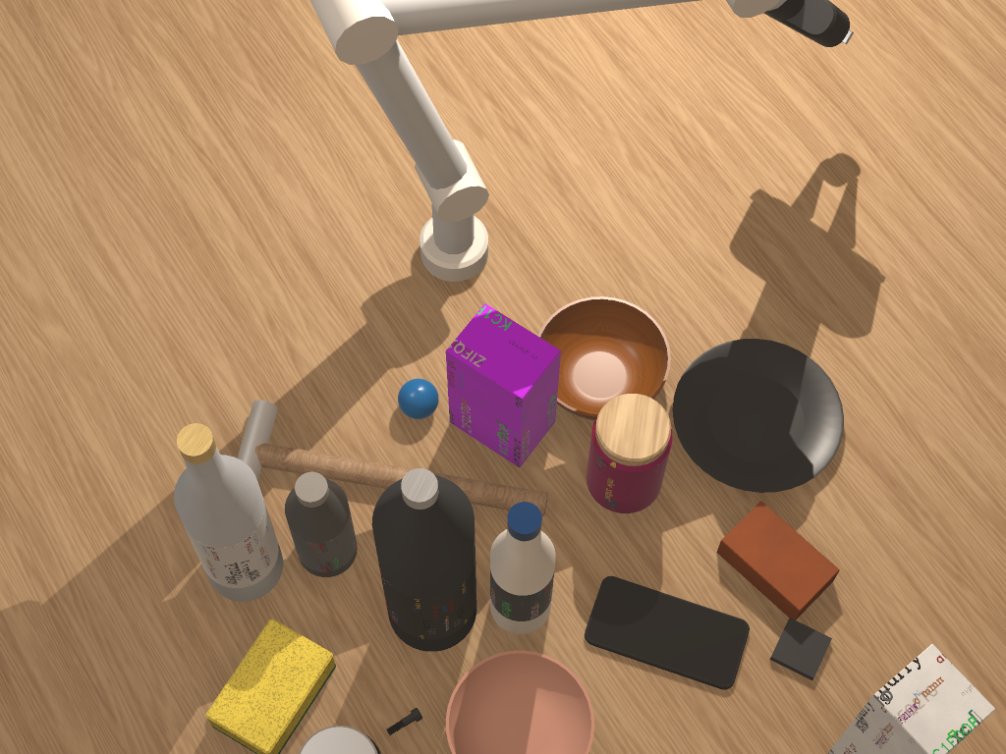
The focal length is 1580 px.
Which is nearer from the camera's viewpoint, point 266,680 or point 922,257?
point 266,680

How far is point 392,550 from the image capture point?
4.364 feet

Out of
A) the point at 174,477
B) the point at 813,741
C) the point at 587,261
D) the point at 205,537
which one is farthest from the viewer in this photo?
the point at 587,261

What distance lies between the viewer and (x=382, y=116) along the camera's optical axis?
1.830m

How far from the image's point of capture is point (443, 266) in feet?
5.582

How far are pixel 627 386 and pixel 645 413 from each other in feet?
0.516

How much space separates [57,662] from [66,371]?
0.319 meters

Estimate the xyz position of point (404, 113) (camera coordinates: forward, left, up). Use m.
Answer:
(1.449, 0.091, 0.243)

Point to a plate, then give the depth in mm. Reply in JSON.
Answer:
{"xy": [757, 415], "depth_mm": 1653}

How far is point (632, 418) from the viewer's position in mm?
1510

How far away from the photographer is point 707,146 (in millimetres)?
1814

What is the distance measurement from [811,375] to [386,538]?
558mm

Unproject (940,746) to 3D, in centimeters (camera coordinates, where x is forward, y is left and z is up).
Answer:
(129.8, -36.0, -30.5)

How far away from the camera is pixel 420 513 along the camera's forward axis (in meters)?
1.296

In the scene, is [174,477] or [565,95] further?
[565,95]

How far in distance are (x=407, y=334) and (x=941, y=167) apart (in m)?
0.644

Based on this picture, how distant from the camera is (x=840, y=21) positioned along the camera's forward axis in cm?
152.8

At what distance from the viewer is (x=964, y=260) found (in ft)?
5.728

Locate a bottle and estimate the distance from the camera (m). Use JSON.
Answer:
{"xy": [522, 571], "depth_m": 1.410}
